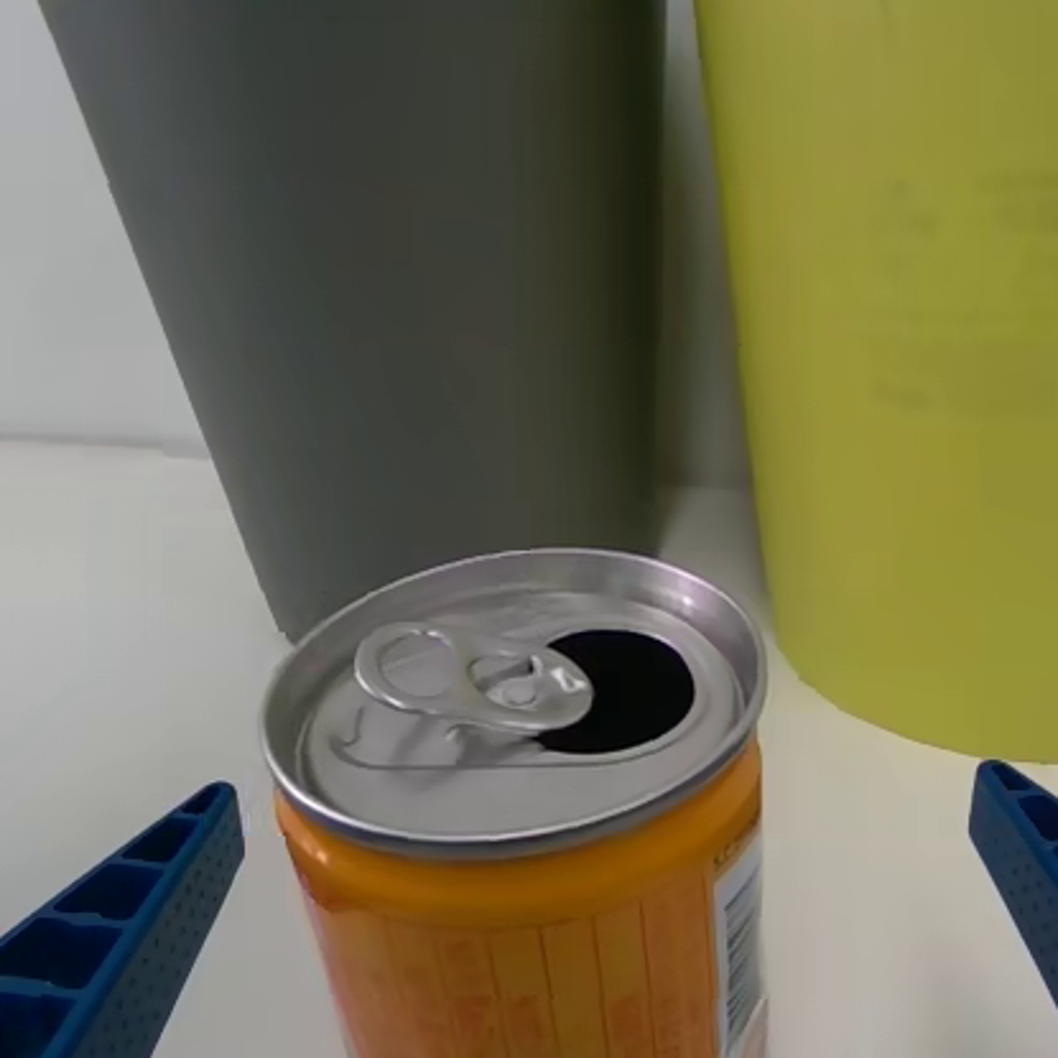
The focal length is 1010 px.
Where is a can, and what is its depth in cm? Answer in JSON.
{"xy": [529, 857], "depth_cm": 8.2}
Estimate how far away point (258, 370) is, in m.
0.30
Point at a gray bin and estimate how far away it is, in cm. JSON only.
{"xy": [396, 240], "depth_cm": 27.5}
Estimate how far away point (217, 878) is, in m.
0.14
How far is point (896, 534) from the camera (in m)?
0.26
